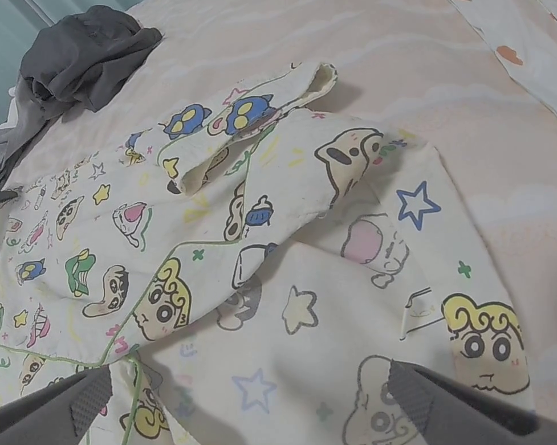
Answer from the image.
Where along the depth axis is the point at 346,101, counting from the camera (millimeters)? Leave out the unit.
207
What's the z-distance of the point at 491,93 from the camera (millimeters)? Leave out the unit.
160
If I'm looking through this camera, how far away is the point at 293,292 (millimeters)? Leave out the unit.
143
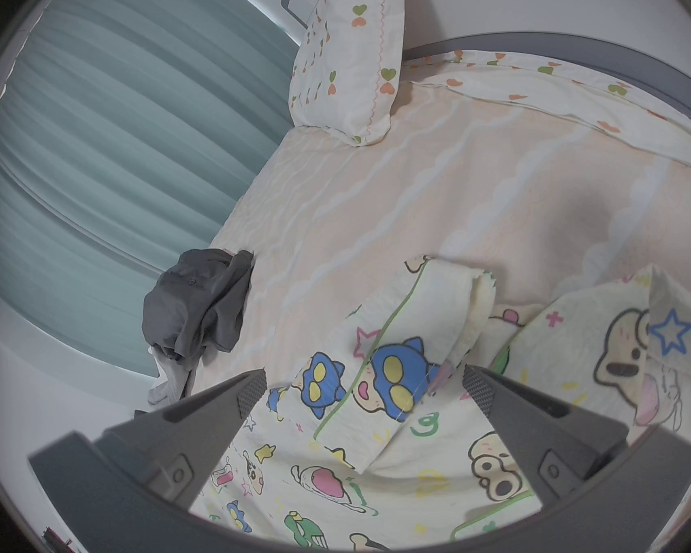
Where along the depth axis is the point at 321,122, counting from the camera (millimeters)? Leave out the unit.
416
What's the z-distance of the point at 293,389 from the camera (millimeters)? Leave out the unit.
154
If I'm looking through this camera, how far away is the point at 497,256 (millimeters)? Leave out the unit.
113
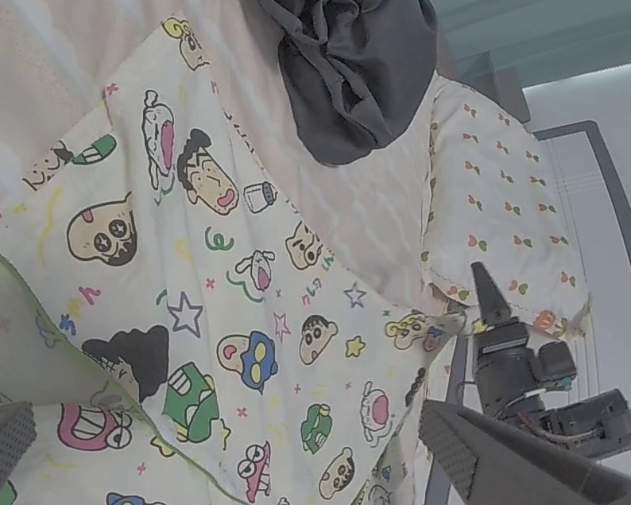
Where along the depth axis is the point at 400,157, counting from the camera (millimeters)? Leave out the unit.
718
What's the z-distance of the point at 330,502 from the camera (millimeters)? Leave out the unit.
396
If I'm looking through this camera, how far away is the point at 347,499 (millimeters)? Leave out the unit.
420
